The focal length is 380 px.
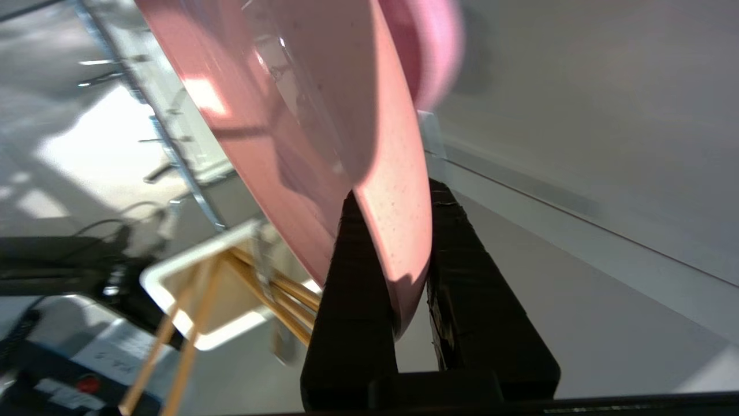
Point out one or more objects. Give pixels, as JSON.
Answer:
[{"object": "pink plate", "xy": [346, 144]}]

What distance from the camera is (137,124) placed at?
0.612 m

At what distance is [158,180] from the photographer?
0.652 metres
